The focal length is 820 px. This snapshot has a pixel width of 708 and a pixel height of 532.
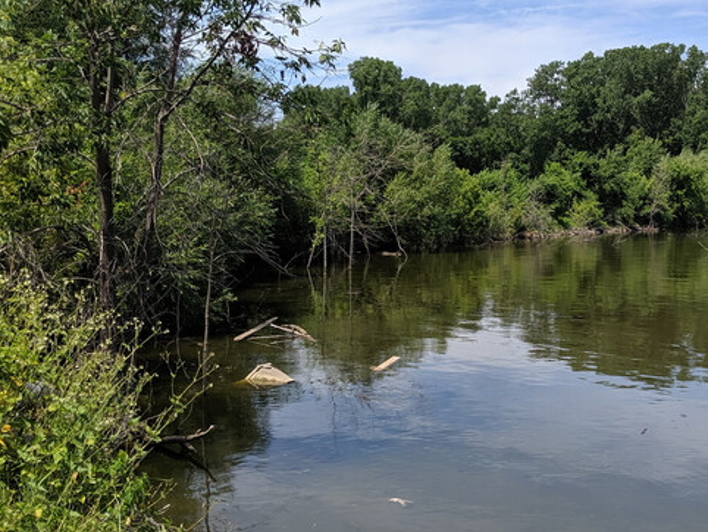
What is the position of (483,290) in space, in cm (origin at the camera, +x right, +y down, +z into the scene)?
(535, 100, 3358)

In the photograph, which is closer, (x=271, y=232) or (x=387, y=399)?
(x=387, y=399)

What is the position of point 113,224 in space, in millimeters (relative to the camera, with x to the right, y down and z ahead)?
(-3694, -656, 13196)

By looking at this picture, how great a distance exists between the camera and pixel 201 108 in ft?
44.4

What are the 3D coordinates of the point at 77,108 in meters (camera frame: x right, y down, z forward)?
(-3.91, -2.25, 12.12)

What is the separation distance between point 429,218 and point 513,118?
31.4m

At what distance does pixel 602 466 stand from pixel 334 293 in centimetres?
2111

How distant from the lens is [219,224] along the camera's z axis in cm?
1976

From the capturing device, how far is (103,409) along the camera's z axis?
8.02 metres

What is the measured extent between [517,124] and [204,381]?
64.6m

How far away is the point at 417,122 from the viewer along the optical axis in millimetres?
70618

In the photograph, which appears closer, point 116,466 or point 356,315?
point 116,466

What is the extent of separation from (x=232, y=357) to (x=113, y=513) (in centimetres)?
1344

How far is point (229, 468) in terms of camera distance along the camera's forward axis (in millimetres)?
13040

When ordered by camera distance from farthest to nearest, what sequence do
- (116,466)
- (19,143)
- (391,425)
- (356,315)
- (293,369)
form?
(356,315)
(293,369)
(391,425)
(19,143)
(116,466)

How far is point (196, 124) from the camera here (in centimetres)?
1463

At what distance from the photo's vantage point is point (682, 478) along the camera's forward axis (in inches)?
477

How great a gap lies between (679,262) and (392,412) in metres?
33.7

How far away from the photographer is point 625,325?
24841mm

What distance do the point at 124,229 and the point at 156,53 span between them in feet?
10.9

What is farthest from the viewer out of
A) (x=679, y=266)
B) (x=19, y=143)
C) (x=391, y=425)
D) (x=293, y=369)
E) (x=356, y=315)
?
(x=679, y=266)

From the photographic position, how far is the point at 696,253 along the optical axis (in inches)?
1986

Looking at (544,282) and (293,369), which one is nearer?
(293,369)
